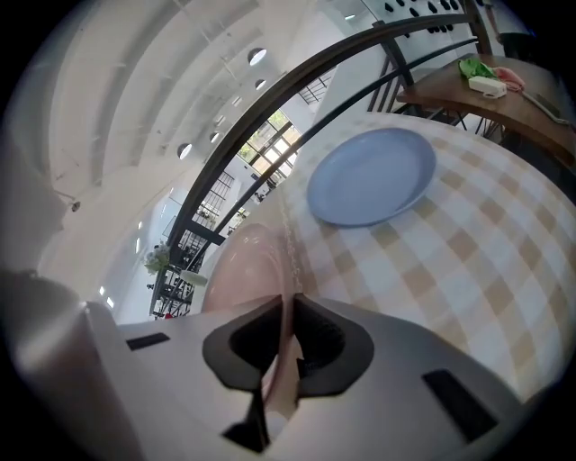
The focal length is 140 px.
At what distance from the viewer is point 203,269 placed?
71.7 cm

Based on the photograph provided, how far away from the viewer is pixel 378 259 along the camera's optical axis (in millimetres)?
165

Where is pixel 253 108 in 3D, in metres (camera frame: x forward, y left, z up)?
(0.398, 0.139, 0.449)

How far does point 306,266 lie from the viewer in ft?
0.802

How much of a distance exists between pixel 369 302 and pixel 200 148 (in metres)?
8.198

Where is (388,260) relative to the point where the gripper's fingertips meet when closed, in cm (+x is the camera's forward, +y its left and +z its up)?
(4.8, -13.5, 1.2)

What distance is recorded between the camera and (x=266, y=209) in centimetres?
48.2

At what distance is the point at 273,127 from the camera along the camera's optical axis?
659.3 cm

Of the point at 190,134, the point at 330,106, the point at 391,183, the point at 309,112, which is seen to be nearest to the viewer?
the point at 391,183

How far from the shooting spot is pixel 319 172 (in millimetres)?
313

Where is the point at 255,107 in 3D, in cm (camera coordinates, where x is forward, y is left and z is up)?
(39.6, 13.2, 45.1)

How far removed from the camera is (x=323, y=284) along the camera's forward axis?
0.669 ft

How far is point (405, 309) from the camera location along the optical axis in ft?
0.373

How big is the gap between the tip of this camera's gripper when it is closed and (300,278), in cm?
14.1

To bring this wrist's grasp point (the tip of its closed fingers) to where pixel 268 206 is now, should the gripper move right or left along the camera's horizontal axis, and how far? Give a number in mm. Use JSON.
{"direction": "left", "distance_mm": 73}

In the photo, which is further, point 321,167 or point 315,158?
point 315,158

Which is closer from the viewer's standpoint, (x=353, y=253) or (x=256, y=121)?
(x=353, y=253)

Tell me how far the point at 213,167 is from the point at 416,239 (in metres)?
0.678

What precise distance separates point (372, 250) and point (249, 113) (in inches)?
22.98

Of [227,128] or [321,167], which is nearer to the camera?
[321,167]

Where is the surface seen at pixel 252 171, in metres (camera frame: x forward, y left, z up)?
(7.847, 2.359, 3.566)

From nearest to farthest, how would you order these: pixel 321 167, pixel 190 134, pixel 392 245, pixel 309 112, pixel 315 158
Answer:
pixel 392 245 → pixel 321 167 → pixel 315 158 → pixel 190 134 → pixel 309 112

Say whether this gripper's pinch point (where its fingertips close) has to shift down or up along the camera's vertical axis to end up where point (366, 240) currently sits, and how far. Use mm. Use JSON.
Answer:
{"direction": "up", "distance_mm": 36}

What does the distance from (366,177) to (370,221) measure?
0.355ft

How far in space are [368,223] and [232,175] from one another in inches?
350.83

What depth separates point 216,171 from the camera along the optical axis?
0.529 metres

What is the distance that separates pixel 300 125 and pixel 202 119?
4.968 m
